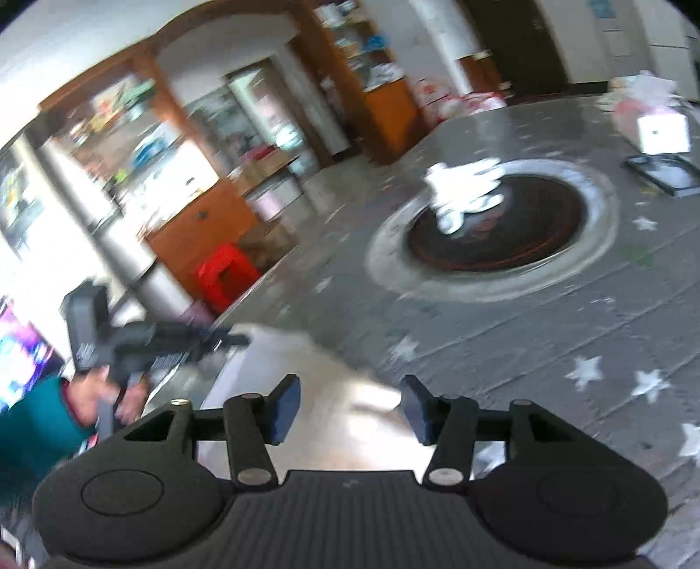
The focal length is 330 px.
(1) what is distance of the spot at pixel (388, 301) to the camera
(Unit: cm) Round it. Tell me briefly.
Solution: Roughly 31cm.
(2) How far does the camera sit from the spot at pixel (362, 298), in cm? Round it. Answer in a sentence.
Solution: The spot at pixel (362, 298) sits about 34cm away.
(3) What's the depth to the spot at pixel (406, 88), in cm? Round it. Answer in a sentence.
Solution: Its depth is about 310cm.
